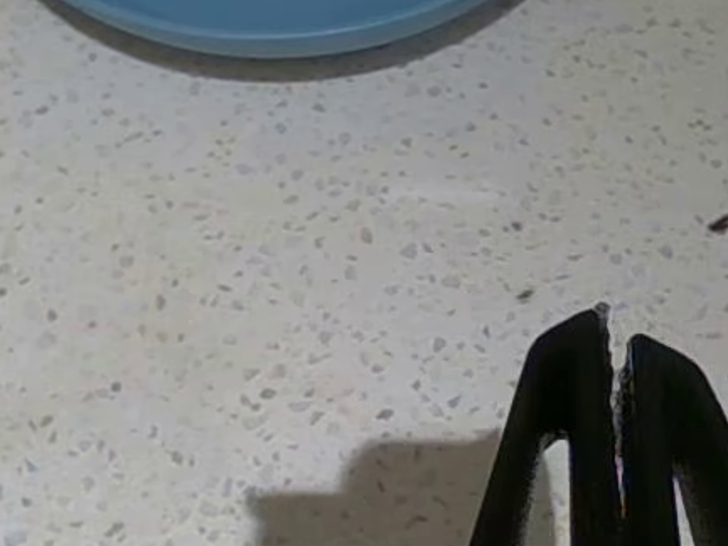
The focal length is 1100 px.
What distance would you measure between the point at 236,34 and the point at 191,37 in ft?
0.04

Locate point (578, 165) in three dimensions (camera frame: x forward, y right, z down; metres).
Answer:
(0.301, 0.059, -0.029)

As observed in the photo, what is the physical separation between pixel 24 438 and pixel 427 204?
0.12m

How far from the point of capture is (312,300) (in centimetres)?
28.5

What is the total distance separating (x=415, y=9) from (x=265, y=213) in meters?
0.07

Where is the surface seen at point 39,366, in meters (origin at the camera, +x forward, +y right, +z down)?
(0.280, -0.079, 0.024)

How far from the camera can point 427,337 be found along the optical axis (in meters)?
0.28

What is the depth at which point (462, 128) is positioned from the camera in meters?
0.31

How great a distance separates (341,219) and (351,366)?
43mm

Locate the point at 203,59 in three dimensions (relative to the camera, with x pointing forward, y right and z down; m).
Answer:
(0.326, -0.044, -0.059)

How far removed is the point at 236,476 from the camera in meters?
0.26

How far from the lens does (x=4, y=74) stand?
12.90 inches

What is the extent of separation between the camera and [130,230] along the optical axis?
11.76 inches

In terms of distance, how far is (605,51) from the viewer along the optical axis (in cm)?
32.2

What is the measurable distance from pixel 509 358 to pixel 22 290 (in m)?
0.12

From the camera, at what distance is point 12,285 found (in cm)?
29.3

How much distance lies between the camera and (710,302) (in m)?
0.28

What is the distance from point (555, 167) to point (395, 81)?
2.09 inches
